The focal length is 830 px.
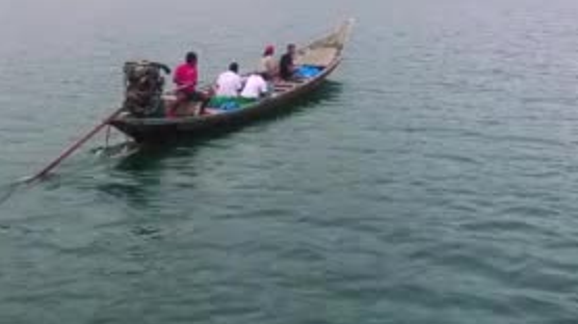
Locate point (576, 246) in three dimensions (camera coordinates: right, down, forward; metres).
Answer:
(6.37, 1.86, 20.07)

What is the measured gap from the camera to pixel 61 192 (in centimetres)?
2284

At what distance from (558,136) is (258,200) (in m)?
15.4

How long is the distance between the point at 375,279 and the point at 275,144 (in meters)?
13.5

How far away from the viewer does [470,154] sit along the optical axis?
29494 mm

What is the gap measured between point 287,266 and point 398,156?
12041 mm

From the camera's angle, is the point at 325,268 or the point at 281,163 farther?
the point at 281,163

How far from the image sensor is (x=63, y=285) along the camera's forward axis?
16.1 m

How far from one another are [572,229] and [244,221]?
7815 mm

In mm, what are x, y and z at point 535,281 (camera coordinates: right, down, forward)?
(4808, 2349, 17632)

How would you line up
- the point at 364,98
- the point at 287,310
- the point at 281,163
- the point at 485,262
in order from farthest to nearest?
the point at 364,98
the point at 281,163
the point at 485,262
the point at 287,310

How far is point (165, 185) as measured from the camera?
2400cm

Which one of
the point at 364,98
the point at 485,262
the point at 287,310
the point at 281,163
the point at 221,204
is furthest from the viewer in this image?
the point at 364,98

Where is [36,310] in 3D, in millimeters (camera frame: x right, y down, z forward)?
(-4609, 2740, 14882)

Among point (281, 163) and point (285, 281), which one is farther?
point (281, 163)

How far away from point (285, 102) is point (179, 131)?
866cm

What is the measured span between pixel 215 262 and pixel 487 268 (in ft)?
18.5

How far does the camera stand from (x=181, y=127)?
28873mm

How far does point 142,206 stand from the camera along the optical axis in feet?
71.8

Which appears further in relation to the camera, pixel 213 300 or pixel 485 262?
pixel 485 262

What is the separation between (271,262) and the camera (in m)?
17.9

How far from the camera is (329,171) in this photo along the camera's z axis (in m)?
26.6

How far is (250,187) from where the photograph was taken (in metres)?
24.1
